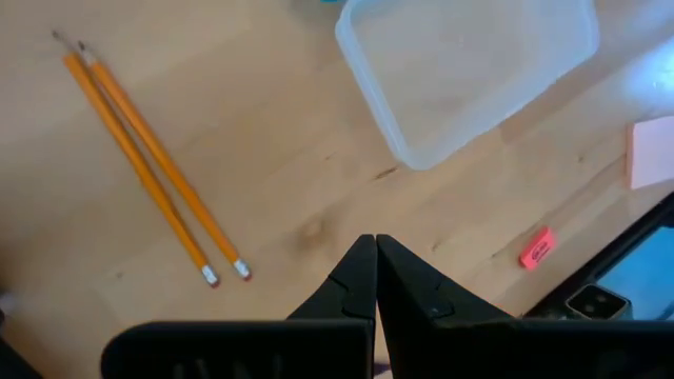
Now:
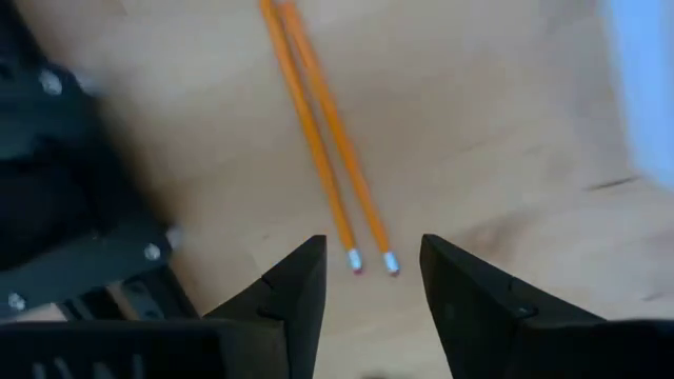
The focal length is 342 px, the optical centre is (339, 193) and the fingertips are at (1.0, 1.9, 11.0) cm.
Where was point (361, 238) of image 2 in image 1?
[211, 254]
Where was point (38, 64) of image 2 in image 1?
out of view
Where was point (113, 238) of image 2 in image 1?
out of view
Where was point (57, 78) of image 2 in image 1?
out of view
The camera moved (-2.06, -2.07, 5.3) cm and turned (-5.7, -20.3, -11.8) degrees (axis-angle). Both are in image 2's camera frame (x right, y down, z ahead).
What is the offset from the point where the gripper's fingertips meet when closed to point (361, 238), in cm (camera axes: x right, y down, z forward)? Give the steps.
In image 1: (211, 254)
Lens distortion: small
Without the rotation = (211, 254) rotated by (5.7, 20.3, 11.8) degrees = (332, 203)
Disparity in y = 203 - 238 = -35 px
Pixels from centre = 203 - 193 = 10 px
Depth = (focal length * move down - pixels from centre * move ahead) / disparity = (342 * (-2.07) - 10 * 5.3) / (-35) = (-707.94 - 53) / (-35) = -760.94 / (-35) = 21.7 cm
Right of the camera = (x - centre x) * depth / focal length = (361 - 339) * 21.7 / 342 = 1.4 cm
Down from the camera = (y - centre y) * depth / focal length = (238 - 193) * 21.7 / 342 = 2.9 cm
From the fingertips = (right, down, depth) - fingertips = (1.4, 2.9, 21.7) - (1.0, 1.9, 11.0) = (0.4, 1.0, 10.7) cm
Would closing now pinch that exact spot? no
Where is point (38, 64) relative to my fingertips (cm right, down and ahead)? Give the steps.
In image 1: out of view, so can't triangulate
Depth: about 19.2 cm
Right of the camera: about -17.1 cm
Down from the camera: about -7.3 cm
From the fingertips = (right, down, depth) - fingertips = (-17.1, -7.3, 19.2) - (1.0, 1.9, 11.0) = (-18.1, -9.2, 8.2) cm
Would closing now pinch that exact spot? no
